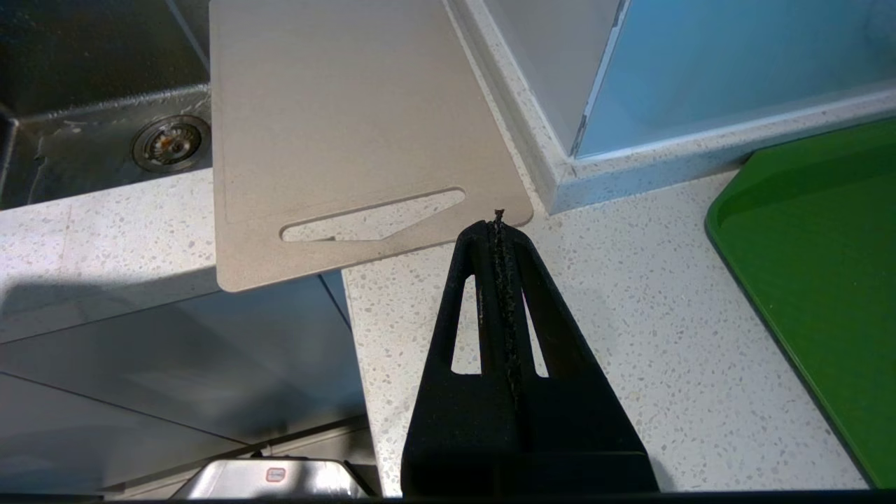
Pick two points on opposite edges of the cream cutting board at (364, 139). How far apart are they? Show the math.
Physical size ~ 25.3 cm
Edge pixels: (212, 146), (501, 134)
Apparent size = sqrt((501 - 212)**2 + (146 - 134)**2) = 289 px
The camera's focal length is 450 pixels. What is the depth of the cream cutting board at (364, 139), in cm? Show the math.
Depth = focal length * physical size / apparent size = 450 * 25.3 / 289 = 39.4 cm
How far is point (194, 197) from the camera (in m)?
0.381
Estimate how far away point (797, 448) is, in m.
0.268
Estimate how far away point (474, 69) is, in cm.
42.1
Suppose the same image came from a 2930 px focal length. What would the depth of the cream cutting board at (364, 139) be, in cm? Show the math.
Depth = focal length * physical size / apparent size = 2930 * 25.3 / 289 = 256.5 cm
